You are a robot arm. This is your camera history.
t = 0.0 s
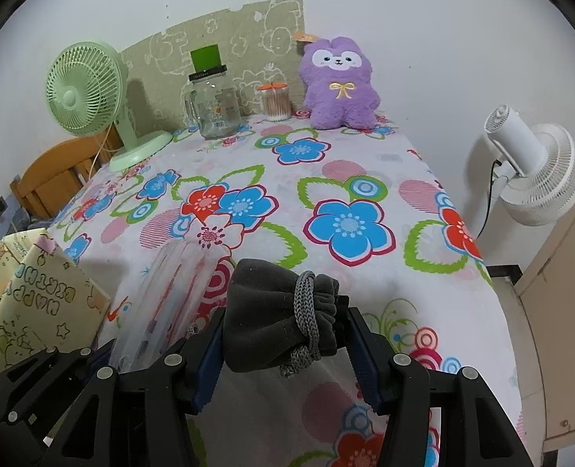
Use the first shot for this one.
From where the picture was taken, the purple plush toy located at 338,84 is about 0.354 m away.
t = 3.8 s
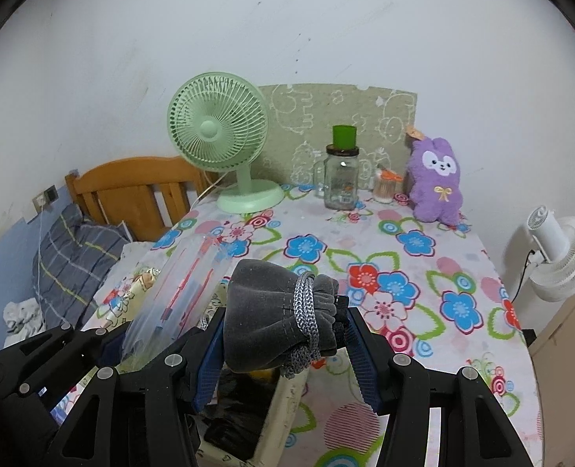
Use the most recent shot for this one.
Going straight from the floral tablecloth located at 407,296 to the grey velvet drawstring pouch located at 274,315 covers 0.293 m.
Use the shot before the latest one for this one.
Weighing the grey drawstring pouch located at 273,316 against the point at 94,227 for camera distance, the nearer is the grey drawstring pouch located at 273,316.
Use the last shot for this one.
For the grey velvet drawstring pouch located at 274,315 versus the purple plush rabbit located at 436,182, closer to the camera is the grey velvet drawstring pouch.
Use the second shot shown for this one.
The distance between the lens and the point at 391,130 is 0.541 m.
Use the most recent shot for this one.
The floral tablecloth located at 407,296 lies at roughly 0.320 m from the camera.
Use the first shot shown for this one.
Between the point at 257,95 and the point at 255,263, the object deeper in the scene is the point at 257,95.
